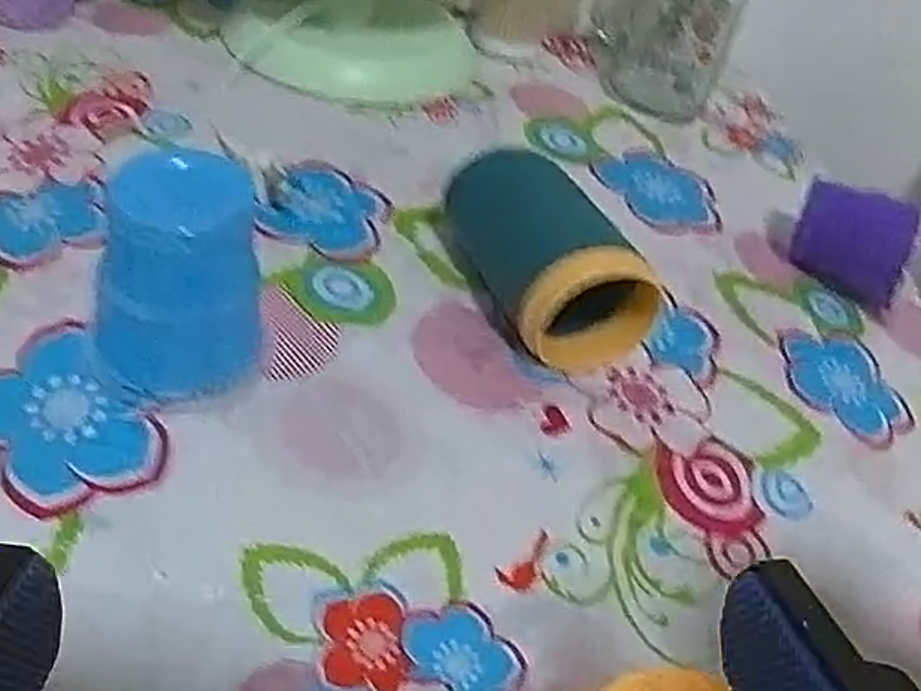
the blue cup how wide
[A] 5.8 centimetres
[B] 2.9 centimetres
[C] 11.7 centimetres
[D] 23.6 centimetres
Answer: A
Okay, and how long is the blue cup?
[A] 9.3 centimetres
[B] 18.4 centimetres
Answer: A
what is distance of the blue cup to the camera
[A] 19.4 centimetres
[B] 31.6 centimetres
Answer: B
